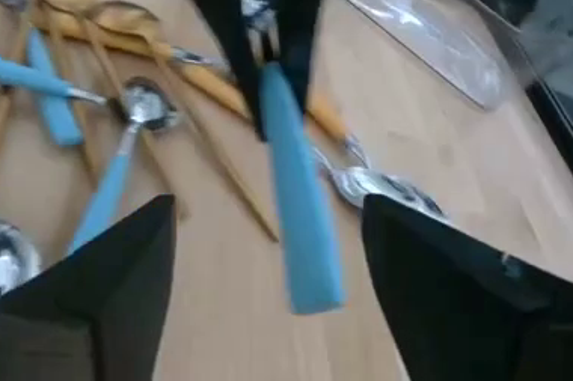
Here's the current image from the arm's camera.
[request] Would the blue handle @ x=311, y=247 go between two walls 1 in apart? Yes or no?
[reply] Yes
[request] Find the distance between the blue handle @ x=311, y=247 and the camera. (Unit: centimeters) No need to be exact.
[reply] Somewhere near 13 cm.
